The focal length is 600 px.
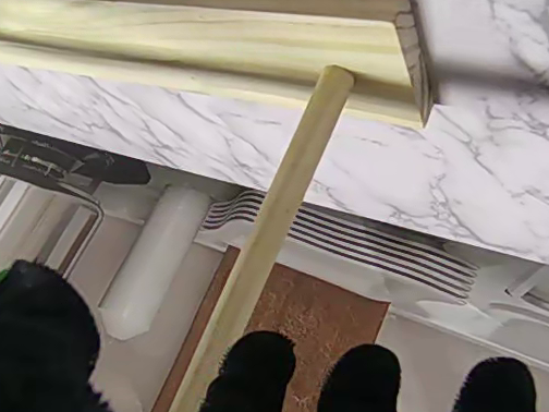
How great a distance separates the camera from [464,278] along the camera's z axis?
0.486 meters

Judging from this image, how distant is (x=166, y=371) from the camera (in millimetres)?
527

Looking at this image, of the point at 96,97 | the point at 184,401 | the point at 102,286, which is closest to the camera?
the point at 184,401

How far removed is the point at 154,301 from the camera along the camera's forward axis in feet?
1.829

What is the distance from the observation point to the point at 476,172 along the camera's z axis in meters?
0.345

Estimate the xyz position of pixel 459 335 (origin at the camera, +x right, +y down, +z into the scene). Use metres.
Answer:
(0.151, 0.106, 0.481)

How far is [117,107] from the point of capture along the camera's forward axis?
1.587 ft

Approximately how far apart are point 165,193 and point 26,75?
173 millimetres

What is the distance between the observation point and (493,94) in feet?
0.884

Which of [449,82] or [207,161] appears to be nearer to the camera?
[449,82]

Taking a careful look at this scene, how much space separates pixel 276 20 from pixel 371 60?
0.141 feet

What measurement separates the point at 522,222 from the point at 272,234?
0.207 metres

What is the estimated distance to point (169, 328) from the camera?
1.785 ft

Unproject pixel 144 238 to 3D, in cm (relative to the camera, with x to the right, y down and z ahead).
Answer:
(-13.0, 3.3, 59.3)

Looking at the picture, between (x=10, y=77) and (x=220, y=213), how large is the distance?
218 millimetres

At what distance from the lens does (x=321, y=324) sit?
0.511 meters

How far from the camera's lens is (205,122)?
439 millimetres

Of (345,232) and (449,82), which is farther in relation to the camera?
(345,232)

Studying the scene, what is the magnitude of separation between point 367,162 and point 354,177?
0.035 m

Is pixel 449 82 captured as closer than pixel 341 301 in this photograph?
Yes

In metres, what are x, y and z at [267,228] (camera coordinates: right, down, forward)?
(-0.003, 0.010, 0.256)

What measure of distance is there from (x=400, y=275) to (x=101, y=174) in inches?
13.62

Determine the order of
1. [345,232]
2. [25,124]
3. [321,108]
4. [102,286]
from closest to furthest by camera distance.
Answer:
[321,108] < [345,232] < [102,286] < [25,124]
